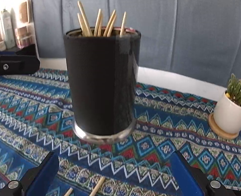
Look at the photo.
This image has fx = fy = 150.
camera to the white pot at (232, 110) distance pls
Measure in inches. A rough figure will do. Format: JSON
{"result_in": 9}

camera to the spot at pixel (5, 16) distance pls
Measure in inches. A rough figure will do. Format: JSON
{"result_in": 21}

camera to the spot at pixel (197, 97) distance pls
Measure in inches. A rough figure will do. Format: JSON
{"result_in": 14}

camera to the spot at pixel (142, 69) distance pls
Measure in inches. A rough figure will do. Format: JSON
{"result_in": 20}

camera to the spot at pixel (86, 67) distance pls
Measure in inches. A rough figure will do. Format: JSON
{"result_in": 7}

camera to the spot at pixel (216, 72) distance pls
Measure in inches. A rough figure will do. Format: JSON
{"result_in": 16}

